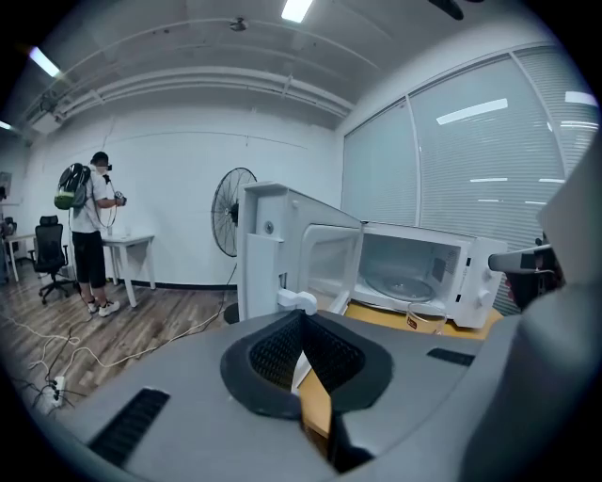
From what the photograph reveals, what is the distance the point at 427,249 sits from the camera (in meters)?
0.462

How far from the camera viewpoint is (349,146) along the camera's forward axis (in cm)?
170.2

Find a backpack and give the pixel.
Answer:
[71,187]

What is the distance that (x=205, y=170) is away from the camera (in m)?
1.469

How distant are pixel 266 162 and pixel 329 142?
1.080m

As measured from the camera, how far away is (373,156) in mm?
1337

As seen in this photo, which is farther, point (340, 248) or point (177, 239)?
point (177, 239)

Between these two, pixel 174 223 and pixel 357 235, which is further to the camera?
pixel 174 223

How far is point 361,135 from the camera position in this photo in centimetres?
147.0

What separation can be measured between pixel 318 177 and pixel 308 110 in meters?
1.181

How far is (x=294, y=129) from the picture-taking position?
1779 millimetres

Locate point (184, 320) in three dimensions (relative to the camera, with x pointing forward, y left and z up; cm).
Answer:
(99.3, 108.2, -74.6)

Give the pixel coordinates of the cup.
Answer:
[426, 318]

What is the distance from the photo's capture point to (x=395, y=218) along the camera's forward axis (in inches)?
44.88

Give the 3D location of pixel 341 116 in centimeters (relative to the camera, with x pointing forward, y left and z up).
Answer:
(169.5, -61.1, 187.5)

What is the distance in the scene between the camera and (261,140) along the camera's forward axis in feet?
5.426

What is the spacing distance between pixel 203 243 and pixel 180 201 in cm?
60.4

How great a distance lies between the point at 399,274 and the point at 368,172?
131.0 cm

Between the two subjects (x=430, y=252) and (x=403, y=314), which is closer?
(x=403, y=314)
